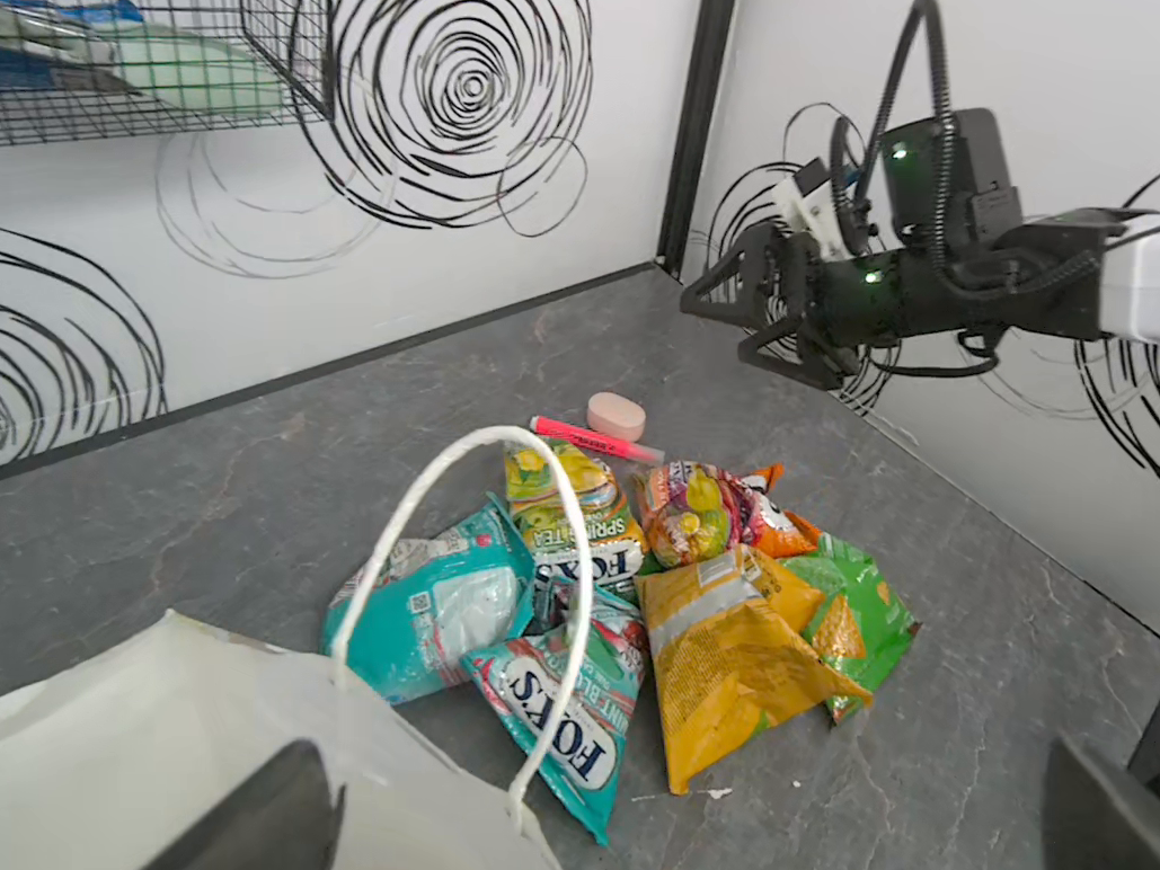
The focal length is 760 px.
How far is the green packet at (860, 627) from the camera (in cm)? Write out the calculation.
True span: about 10.9 cm
Endpoints: (806, 555), (892, 670)
Apparent span = sqrt((892 - 806)^2 + (670 - 555)^2) = 144 px
Depth = focal length * true span / apparent span = 760 * 10.9 / 144 = 57.5 cm
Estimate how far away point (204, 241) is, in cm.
65.9
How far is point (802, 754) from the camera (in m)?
0.534
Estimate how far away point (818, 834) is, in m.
0.492
